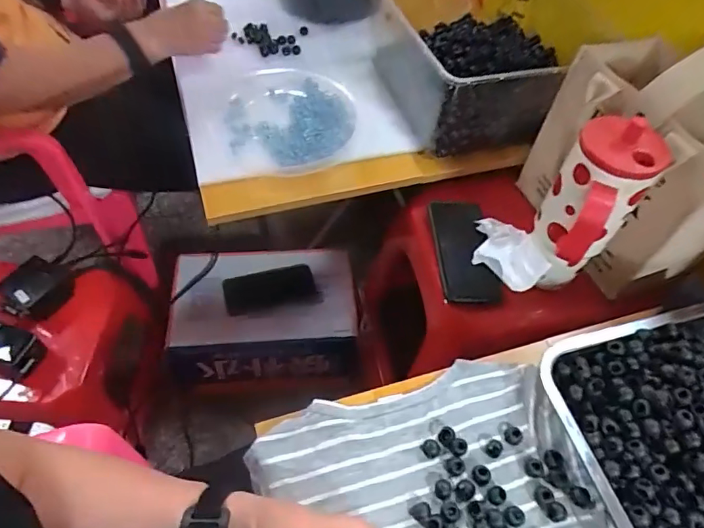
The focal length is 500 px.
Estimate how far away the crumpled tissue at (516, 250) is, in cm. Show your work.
Edges: (475, 221), (548, 270)
Real span ≈ 11.3 cm
Apparent span = √((548 − 475)² + (270 − 221)²) = 88 px
Distance from the camera = focal length × real span / apparent span = 500 × 11.3 / 88 = 64.2 cm
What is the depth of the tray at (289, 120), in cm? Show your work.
Edges: (223, 120), (356, 120)
Real span ≈ 19.4 cm
Apparent span = 356 − 223 = 133 px
Distance from the camera = focal length × real span / apparent span = 500 × 19.4 / 133 = 72.9 cm
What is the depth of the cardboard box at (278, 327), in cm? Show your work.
Edges: (168, 318), (357, 318)
Real span ≈ 36.7 cm
Apparent span = 357 − 168 = 189 px
Distance from the camera = focal length × real span / apparent span = 500 × 36.7 / 189 = 97.1 cm
